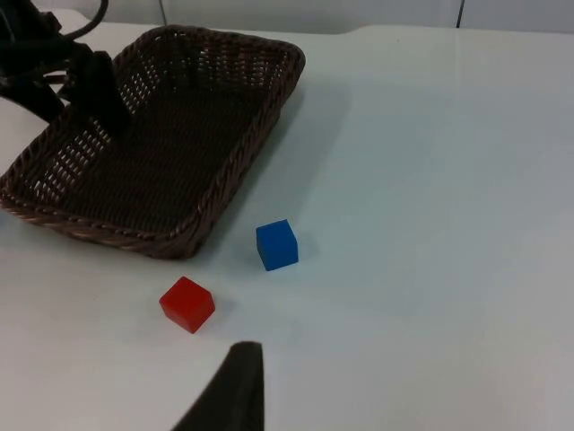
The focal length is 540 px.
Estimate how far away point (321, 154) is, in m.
0.574
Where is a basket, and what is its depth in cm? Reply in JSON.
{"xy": [225, 192], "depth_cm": 48.0}
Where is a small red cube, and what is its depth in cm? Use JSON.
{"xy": [186, 304], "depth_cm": 43.0}
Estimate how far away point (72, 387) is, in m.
0.418
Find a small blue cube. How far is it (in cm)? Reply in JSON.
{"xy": [276, 245], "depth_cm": 46.2}
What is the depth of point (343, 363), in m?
0.421
